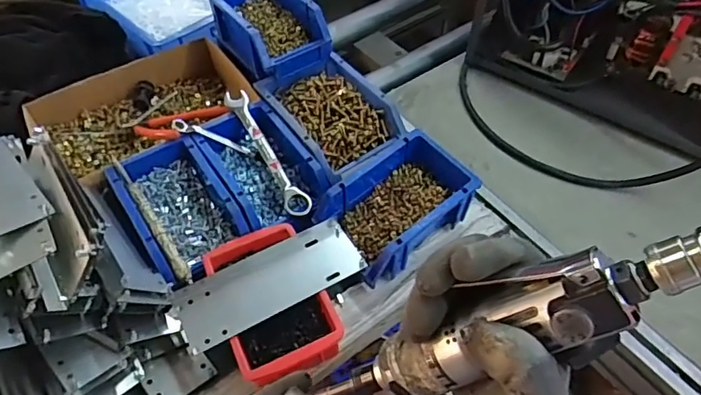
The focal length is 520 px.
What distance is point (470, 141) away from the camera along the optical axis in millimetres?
724

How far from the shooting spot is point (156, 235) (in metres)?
0.533

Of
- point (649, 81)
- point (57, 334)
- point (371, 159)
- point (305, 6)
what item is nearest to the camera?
point (57, 334)

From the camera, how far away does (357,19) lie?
94.1 cm

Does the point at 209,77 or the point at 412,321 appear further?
the point at 209,77

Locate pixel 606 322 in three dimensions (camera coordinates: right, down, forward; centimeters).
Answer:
(11.6, 5.7, 23.4)

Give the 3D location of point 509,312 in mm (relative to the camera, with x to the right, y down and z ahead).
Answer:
(80, 57, 258)

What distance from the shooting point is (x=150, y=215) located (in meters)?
0.544

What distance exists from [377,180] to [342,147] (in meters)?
0.060

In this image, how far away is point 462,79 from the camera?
799mm

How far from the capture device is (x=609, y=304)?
9.10 inches

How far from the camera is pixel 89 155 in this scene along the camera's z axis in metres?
0.664

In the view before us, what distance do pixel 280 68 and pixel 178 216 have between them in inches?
8.83

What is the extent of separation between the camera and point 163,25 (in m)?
0.798

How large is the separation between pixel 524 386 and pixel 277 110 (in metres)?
0.469

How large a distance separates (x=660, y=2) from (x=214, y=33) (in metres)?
0.629

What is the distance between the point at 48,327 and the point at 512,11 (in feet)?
2.256

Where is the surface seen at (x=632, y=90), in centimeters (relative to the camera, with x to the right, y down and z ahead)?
(41.0, -15.5, 74.9)

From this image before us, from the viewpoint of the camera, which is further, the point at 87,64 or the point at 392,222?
the point at 87,64

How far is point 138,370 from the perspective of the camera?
1.552 ft

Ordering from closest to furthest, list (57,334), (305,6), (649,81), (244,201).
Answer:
(57,334), (244,201), (305,6), (649,81)

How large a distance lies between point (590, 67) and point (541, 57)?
0.073m

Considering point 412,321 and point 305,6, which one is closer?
point 412,321
